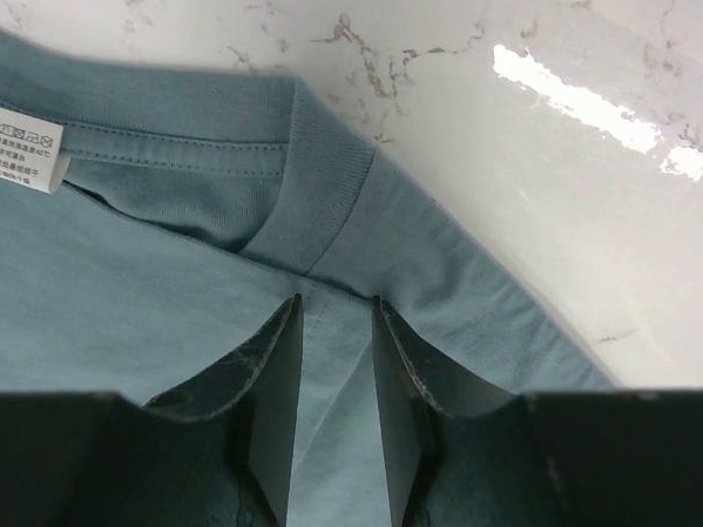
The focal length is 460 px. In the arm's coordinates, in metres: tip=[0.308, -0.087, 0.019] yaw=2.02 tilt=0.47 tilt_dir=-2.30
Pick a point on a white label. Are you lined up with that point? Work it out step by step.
White label: at (13, 146)
Spot straight below the gripper: (338, 303)
Error right in the image ≈ -0.091 m
Error up in the image ≈ 0.053 m
Image right, in the arm's axes = (cos(yaw), sin(yaw)) = (cos(2.02), sin(2.02)) = (-0.434, 0.901)
Image up, in the arm's axes = (-sin(yaw), cos(yaw)) = (-0.901, -0.434)
Move = error right × image right + error up × image up = -0.091 × (-0.434, 0.901) + 0.053 × (-0.901, -0.434) = (-0.008, -0.105) m
New position = tip + move = (0.308, -0.087) + (-0.008, -0.105) = (0.300, -0.192) m
Length of the move = √((-0.008)² + (-0.105)²) = 0.105 m
Lined up (within 0.02 m)? 0.105 ≥ 0.02, so no
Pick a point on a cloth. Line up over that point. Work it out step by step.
Cloth: at (217, 197)
Spot straight below the gripper: (338, 303)
Error right in the image ≈ -0.039 m
Error up in the image ≈ 0.034 m
Image right, in the arm's axes = (cos(yaw), sin(yaw)) = (cos(2.02), sin(2.02)) = (-0.434, 0.901)
Image up, in the arm's axes = (-sin(yaw), cos(yaw)) = (-0.901, -0.434)
Move = error right × image right + error up × image up = -0.039 × (-0.434, 0.901) + 0.034 × (-0.901, -0.434) = (-0.014, -0.050) m
New position = tip + move = (0.308, -0.087) + (-0.014, -0.050) = (0.294, -0.137) m
Length of the move = √((-0.014)² + (-0.050)²) = 0.052 m
Already lined up (within 0.02 m)? 0.052 ≥ 0.02, so no
